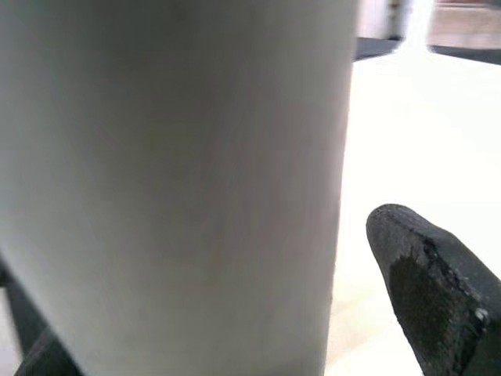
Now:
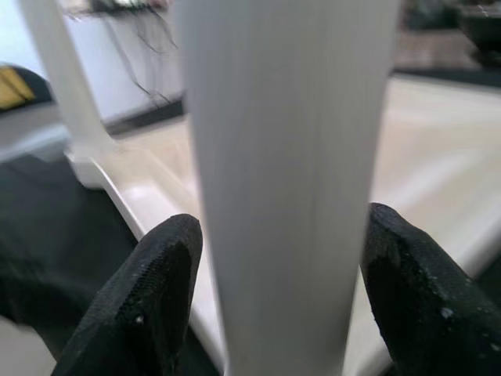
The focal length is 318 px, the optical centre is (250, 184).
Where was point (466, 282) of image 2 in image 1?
on the gripper
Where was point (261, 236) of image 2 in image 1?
out of view
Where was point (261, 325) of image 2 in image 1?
out of view
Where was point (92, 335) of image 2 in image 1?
on the gripper
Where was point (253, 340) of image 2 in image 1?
out of view
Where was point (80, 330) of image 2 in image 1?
on the gripper
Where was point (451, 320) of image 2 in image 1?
on the gripper
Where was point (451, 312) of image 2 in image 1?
on the gripper
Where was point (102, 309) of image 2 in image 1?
on the gripper
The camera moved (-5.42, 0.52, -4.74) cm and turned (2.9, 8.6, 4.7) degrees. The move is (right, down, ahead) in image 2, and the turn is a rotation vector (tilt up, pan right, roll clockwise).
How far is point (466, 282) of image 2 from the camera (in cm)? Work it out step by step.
Match in image 1: it moves with the camera, so can't triangulate
Depth by eye: about 6.0 cm
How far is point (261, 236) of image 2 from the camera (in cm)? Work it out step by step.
Match in image 1: out of view, so can't triangulate
Depth by eye: about 6.4 cm
